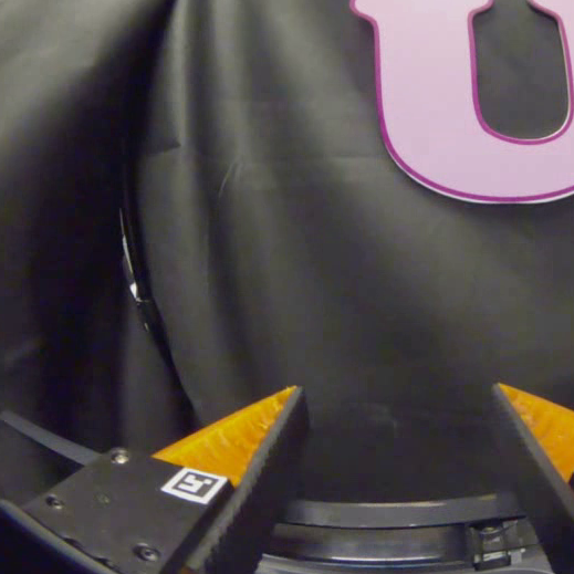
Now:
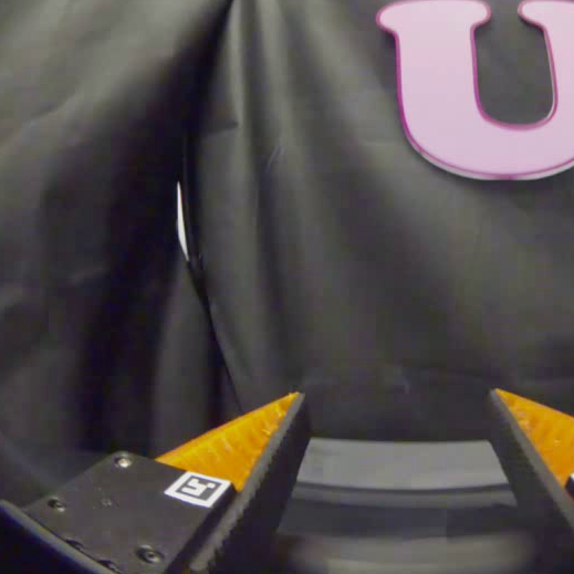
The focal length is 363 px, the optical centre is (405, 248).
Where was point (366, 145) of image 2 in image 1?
[338, 163]
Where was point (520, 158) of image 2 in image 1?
[529, 178]
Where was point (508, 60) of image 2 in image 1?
[513, 56]
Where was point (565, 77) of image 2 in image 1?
out of view
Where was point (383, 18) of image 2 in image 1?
[359, 3]
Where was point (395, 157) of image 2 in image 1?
[374, 178]
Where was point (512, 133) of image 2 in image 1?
[519, 147]
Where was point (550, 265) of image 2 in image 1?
[557, 303]
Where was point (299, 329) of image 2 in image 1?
[271, 374]
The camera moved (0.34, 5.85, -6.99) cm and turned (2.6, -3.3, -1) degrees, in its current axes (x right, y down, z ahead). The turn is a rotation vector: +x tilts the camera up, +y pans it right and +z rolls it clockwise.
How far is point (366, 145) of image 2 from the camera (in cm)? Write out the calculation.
Match in image 1: (338, 163)
Lens distortion: too large to triangulate
Estimated depth ≈ 39.0 cm
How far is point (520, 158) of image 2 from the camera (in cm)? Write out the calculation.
Match in image 1: (529, 178)
Lens distortion: too large to triangulate
Estimated depth ≈ 37.9 cm
